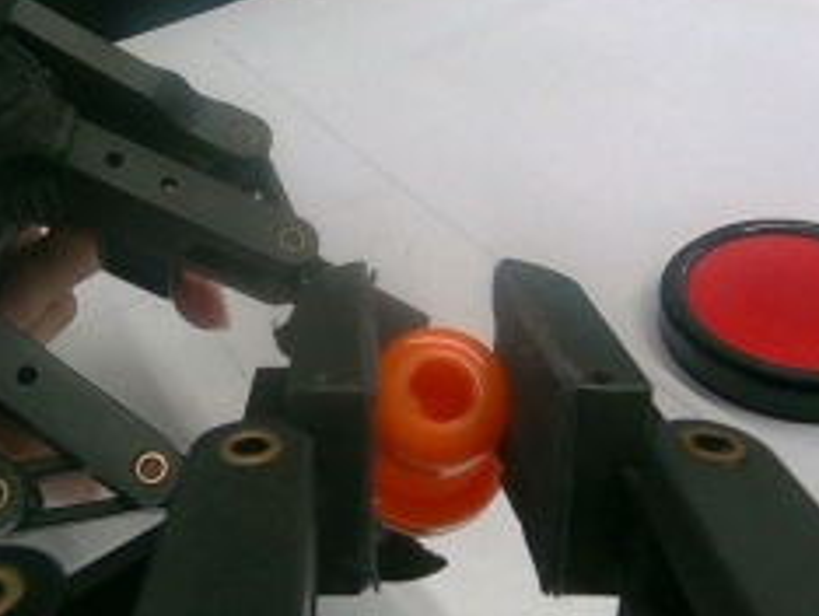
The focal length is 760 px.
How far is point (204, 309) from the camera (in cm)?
16.8
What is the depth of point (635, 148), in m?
0.294
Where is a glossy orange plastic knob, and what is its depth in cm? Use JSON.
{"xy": [442, 379], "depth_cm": 9.5}
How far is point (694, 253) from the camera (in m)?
0.225
